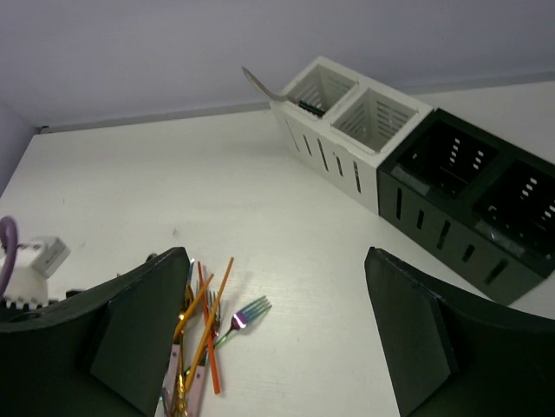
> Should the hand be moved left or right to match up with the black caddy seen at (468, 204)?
right
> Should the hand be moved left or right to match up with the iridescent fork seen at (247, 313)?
left
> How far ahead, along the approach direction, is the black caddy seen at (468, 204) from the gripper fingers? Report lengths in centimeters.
roughly 14.3 cm
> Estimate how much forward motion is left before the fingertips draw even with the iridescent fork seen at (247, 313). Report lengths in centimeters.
roughly 11.7 cm
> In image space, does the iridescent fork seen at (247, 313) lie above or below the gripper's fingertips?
below
